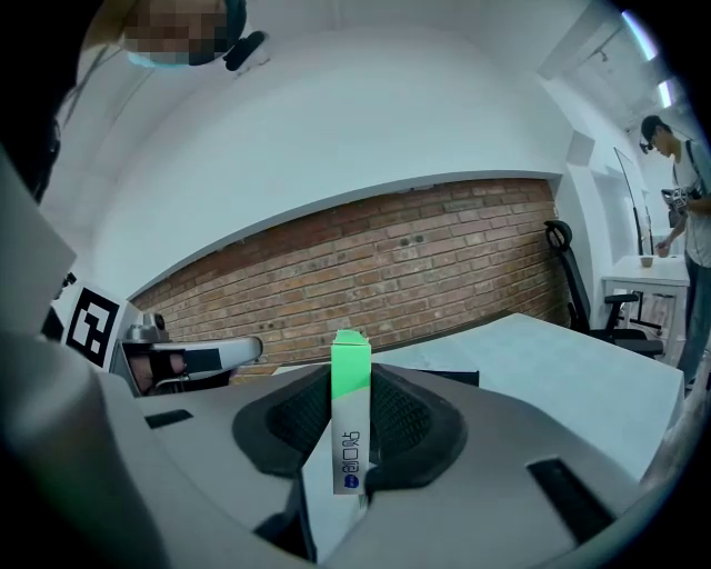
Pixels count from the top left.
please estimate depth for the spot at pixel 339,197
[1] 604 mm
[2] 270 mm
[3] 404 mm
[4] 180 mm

1

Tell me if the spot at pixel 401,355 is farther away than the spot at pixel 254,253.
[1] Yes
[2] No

2

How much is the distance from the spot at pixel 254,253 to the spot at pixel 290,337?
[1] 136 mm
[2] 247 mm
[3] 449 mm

3

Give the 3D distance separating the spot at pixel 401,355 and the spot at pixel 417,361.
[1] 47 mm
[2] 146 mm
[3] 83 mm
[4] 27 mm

3

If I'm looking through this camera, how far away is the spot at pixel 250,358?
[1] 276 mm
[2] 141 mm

2

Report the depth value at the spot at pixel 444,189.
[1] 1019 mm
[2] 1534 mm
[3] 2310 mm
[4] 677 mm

4

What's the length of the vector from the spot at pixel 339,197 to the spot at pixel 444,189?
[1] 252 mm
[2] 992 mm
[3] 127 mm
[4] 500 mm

4

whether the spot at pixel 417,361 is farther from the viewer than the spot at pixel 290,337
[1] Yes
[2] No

2

